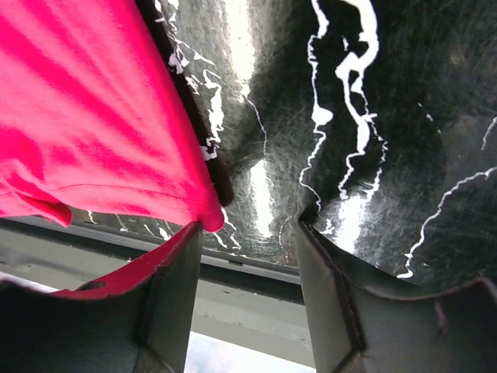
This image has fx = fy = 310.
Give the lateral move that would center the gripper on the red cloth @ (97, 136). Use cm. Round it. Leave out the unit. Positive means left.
+7
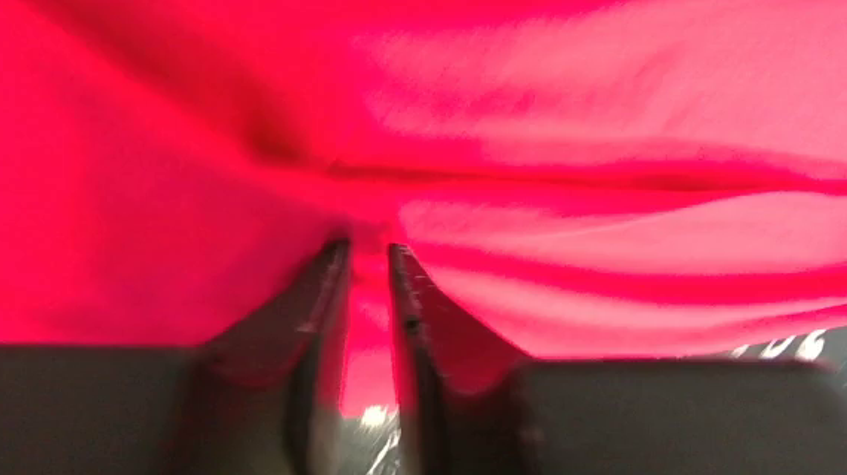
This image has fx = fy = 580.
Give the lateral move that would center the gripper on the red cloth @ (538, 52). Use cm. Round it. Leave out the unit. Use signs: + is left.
-4
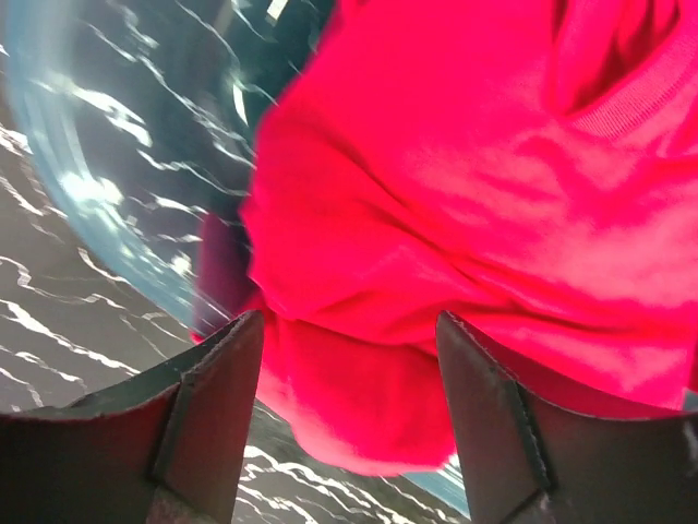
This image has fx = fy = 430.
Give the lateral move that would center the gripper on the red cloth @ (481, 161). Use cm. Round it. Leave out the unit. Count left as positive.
-6
